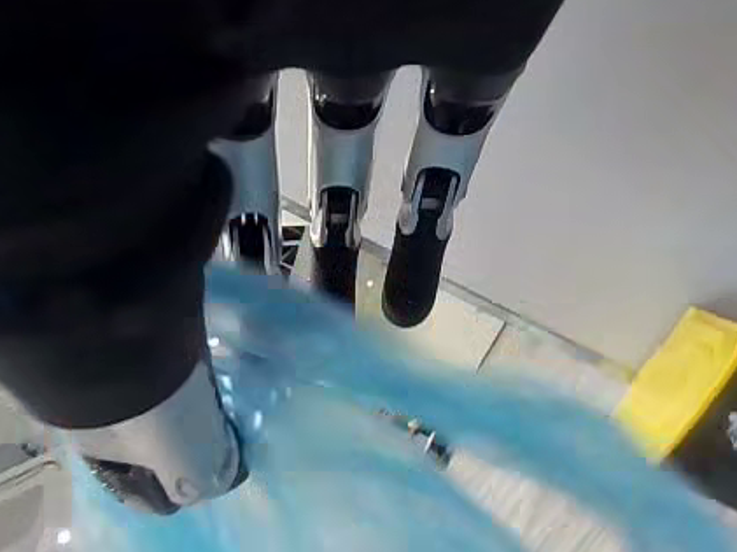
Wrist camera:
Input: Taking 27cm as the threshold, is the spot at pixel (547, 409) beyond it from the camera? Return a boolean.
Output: False
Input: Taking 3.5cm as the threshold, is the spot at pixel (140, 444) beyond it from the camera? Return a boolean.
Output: True
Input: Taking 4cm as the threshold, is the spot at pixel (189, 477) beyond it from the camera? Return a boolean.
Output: True
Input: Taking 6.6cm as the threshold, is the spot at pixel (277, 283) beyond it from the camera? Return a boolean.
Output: True
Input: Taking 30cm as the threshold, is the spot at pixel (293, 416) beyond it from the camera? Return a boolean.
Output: False
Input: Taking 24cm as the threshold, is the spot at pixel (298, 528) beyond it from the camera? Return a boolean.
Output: False
